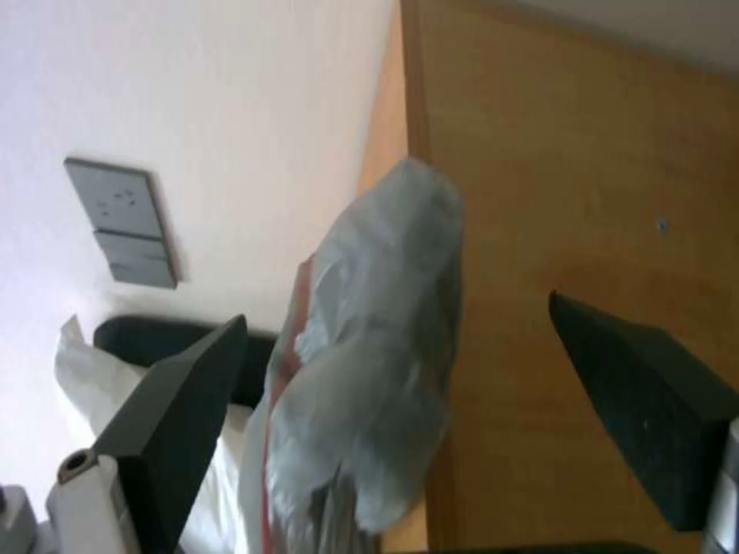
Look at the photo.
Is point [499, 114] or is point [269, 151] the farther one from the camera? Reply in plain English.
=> Given point [499, 114] and point [269, 151], the farther one from the lens is point [269, 151].
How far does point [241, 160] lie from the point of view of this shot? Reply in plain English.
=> The range from the camera to point [241, 160] is 41.3 cm.
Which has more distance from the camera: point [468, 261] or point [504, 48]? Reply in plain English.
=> Of point [504, 48] and point [468, 261], the more remote from the camera is point [504, 48].
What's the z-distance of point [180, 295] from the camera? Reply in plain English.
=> Along the camera's viewing axis, point [180, 295] is 58.0 cm out.
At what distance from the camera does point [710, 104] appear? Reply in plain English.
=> Point [710, 104] lies at roughly 30.7 cm from the camera.
